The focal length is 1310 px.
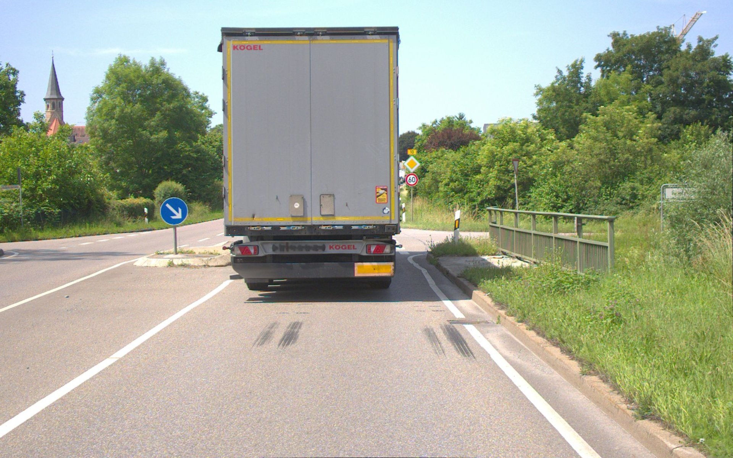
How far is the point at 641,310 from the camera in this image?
45.1 feet

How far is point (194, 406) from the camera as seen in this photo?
31.9 feet

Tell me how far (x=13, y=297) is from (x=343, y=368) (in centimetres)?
940

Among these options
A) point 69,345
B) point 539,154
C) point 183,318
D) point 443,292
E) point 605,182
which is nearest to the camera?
point 69,345

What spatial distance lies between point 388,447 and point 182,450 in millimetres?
1268

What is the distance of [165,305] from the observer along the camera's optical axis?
718 inches

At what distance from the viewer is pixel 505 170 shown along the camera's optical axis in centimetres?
6335

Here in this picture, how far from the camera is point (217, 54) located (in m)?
18.2

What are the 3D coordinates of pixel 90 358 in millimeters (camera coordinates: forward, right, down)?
(12508, -2619, 1277)

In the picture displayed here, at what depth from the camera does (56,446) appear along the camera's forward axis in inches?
320

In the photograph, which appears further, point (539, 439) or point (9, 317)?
point (9, 317)

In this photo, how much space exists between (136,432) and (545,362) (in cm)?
483

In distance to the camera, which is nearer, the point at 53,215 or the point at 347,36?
the point at 347,36

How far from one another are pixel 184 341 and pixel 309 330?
1665mm

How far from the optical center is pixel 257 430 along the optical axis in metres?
8.70

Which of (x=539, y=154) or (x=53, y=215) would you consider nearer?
(x=53, y=215)

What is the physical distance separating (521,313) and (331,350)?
314cm

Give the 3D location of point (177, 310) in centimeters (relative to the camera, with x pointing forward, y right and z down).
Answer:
(1774, -253, 116)

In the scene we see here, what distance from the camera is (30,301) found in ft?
62.2

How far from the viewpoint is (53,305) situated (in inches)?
718

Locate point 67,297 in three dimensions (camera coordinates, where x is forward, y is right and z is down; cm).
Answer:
(1972, -446, 110)

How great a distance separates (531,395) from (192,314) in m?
7.52

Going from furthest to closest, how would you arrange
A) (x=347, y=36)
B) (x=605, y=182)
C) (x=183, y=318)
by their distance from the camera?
(x=605, y=182) > (x=347, y=36) > (x=183, y=318)
